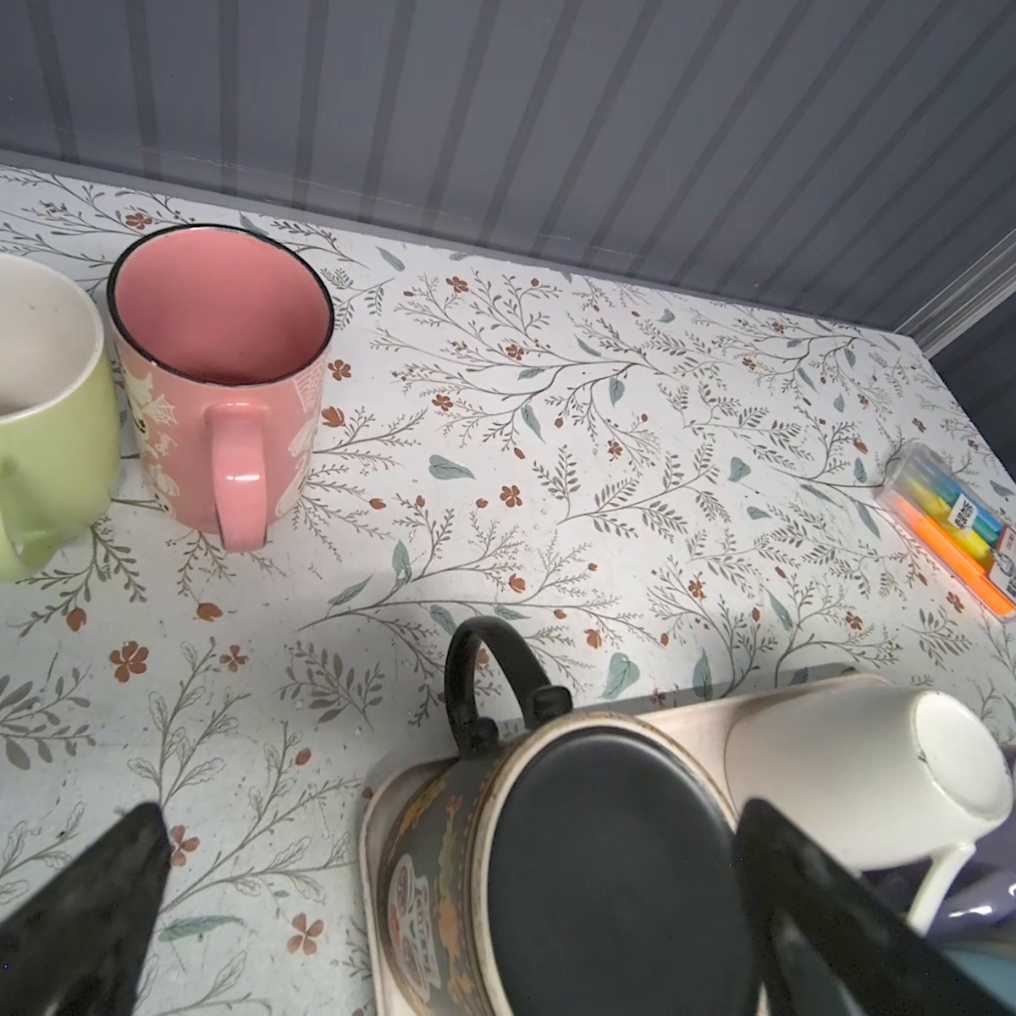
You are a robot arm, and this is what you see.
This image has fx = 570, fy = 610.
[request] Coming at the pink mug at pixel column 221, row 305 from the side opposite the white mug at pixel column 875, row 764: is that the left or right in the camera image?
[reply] left
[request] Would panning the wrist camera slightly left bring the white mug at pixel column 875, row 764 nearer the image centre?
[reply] no
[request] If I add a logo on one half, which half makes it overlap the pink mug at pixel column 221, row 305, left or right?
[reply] left
